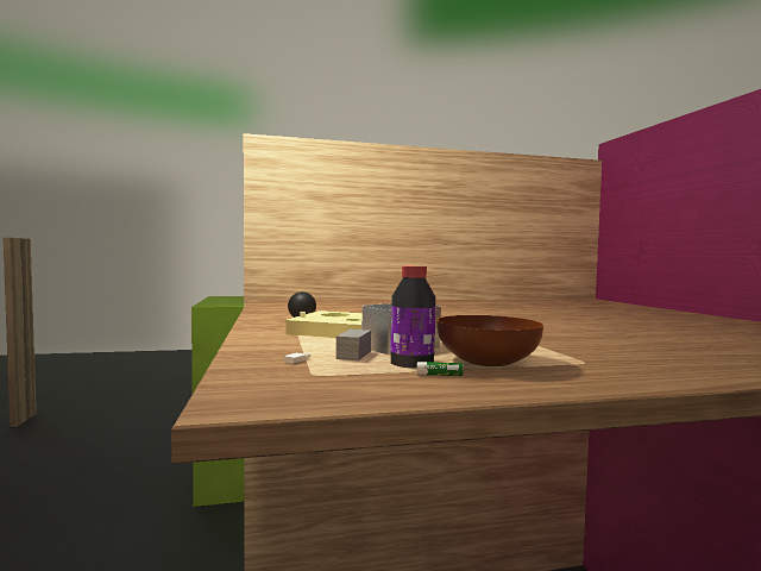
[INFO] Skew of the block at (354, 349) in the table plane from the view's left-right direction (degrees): 76 deg
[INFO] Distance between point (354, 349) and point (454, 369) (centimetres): 13 cm
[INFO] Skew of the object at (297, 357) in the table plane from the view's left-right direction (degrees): 56 deg
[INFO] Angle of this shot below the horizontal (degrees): 4 deg
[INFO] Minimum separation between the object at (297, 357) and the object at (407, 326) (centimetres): 10 cm
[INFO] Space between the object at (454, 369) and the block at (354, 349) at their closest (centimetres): 9 cm
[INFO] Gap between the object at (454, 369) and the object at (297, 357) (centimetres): 14 cm
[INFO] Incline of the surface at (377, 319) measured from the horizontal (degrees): 90 deg
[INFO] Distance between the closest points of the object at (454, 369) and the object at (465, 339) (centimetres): 2 cm
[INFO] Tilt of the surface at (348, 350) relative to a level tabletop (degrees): 90 deg
